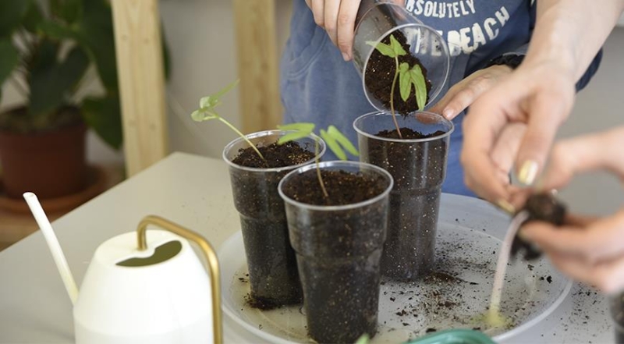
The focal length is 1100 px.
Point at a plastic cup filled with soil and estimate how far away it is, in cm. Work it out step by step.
Position in the image: (267, 213)
Endpoints: (264, 132), (270, 308)
Size in the image = sqrt((270 - 264)**2 + (308 - 132)**2) = 176 px
True size ~ 15.7 cm
Distance = focal length * true size / size in the image = 1100 * 15.7 / 176 = 98.1 cm
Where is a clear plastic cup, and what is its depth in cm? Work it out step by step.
Position in the image: (408, 186)
Endpoints: (405, 118), (414, 278)
Size in the image = sqrt((414 - 405)**2 + (278 - 118)**2) = 160 px
True size ~ 14.9 cm
Distance = focal length * true size / size in the image = 1100 * 14.9 / 160 = 102.4 cm
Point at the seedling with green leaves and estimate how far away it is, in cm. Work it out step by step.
Position in the image: (402, 76)
Endpoints: (390, 35), (402, 136)
Size in the image = sqrt((402 - 390)**2 + (136 - 35)**2) = 102 px
True size ~ 9.5 cm
Distance = focal length * true size / size in the image = 1100 * 9.5 / 102 = 102.5 cm
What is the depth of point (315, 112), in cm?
132.8
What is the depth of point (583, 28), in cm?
98.3
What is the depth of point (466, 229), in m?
1.134
